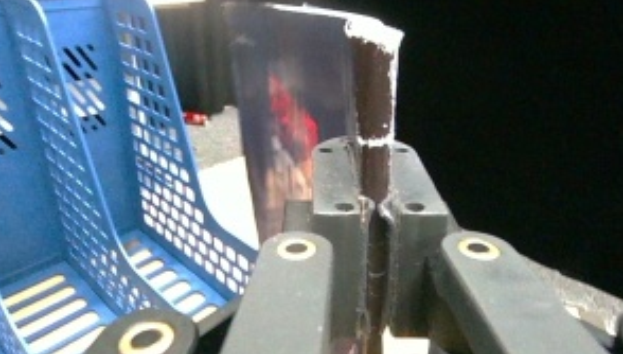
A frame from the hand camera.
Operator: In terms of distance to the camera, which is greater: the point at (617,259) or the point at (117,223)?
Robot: the point at (617,259)
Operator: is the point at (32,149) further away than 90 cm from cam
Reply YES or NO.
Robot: NO
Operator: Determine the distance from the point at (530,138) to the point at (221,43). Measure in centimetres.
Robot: 169.3 cm
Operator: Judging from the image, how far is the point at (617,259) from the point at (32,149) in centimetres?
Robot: 132.7 cm
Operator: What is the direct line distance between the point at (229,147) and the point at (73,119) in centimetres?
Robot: 187.8 cm
